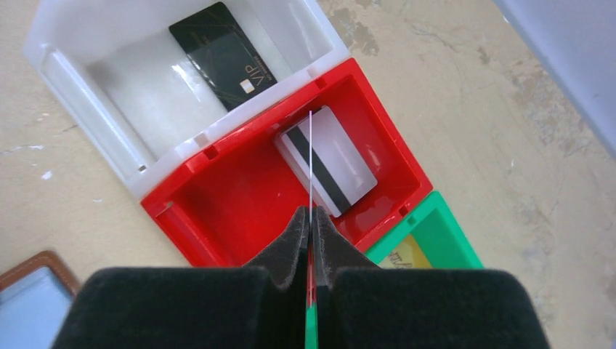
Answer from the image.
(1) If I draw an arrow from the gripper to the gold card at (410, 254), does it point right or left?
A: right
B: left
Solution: A
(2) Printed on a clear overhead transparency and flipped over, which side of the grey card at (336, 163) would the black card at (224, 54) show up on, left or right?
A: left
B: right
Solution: B
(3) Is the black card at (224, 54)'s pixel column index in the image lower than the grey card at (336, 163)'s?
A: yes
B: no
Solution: A
